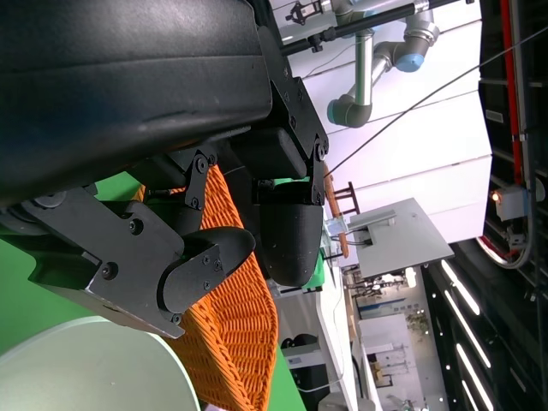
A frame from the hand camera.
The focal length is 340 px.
The range from the camera to point (473, 325) is 17.2 feet.
The camera sees point (531, 299) at a depth of 15.4 feet.
Of the pair point (322, 348) and the basket @ (241, 325), the one farther out is point (322, 348).
When point (390, 356) and point (396, 187) are compared by distance to the camera, the closer is point (396, 187).
The distance from the camera to point (491, 231) is 17.2 feet.
